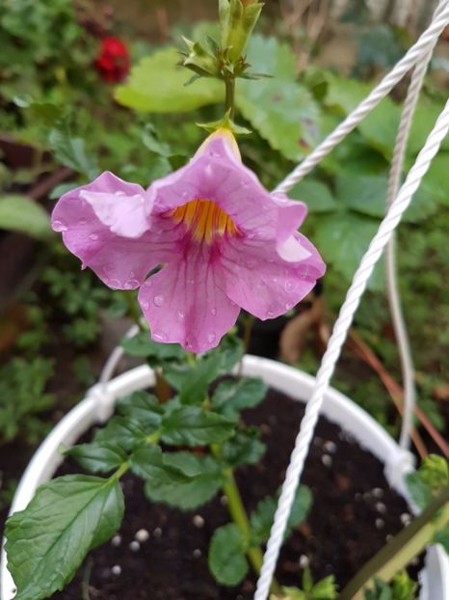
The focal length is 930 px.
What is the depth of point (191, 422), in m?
0.295
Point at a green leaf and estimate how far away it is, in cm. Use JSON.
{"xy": [278, 99], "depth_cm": 44.4}
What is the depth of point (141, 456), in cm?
28.6
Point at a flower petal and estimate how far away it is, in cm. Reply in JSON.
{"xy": [100, 234], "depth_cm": 25.4}
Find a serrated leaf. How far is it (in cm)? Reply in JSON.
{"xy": [166, 86], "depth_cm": 45.4}
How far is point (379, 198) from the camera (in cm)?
46.2
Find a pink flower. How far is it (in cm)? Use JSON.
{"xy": [195, 245], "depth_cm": 26.6}
